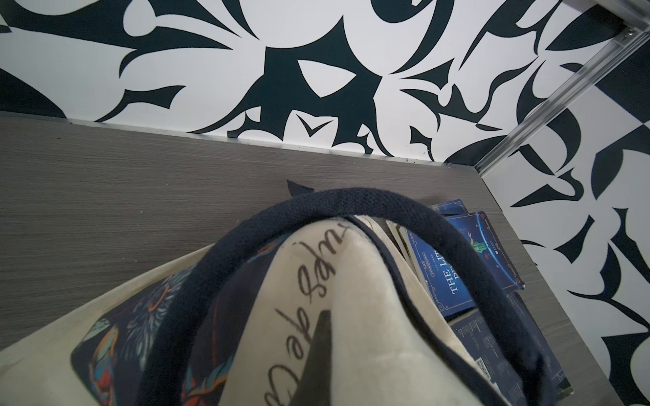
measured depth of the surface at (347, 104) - 49.9 cm.
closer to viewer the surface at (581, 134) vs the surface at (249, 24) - The surface at (249, 24).
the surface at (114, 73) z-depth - 37.1 cm.
